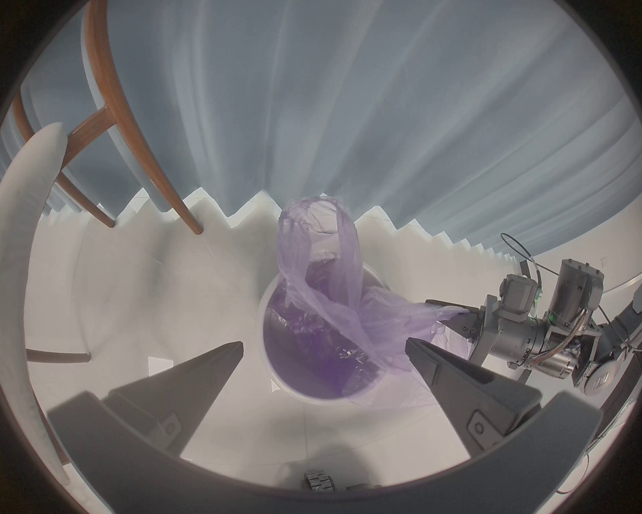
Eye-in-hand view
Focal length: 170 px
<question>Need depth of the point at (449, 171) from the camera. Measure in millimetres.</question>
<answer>360</answer>
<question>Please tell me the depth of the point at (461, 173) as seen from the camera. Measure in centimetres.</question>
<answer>34.5</answer>
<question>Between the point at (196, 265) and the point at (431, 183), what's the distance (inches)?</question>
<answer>26.9</answer>
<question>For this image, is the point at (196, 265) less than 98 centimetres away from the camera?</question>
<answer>yes</answer>
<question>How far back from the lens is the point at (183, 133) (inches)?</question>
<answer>9.9</answer>
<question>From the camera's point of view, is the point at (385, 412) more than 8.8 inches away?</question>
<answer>yes</answer>
